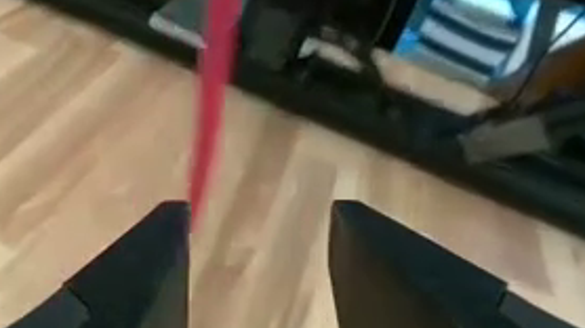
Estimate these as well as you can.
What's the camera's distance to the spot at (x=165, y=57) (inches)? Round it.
Around 18 inches.
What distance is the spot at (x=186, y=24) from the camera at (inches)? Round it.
Around 19 inches.
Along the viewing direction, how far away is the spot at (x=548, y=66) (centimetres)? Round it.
Around 126 centimetres.
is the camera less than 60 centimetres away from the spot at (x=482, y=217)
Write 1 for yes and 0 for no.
1
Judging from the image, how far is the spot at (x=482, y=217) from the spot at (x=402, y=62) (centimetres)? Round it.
Around 22 centimetres.
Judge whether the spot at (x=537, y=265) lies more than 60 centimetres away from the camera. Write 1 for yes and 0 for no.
0
